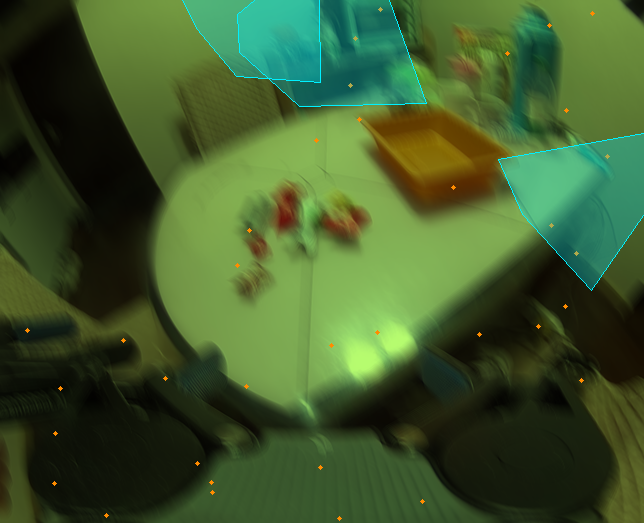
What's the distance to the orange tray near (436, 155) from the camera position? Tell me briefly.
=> 56.9 centimetres or so.
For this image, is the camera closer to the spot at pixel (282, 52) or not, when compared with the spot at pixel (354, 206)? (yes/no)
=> No
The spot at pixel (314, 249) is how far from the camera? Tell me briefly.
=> 45.9 centimetres, roughly.
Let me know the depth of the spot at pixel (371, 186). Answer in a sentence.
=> Its depth is about 53.7 centimetres.
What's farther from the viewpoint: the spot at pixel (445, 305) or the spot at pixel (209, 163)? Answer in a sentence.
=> The spot at pixel (209, 163) is further.
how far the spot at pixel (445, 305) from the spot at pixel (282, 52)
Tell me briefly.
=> Approximately 142.2 centimetres.
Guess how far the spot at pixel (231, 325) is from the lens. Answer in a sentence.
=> The depth is 40.1 centimetres.
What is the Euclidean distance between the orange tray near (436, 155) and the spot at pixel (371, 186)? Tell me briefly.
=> About 18.0 centimetres.
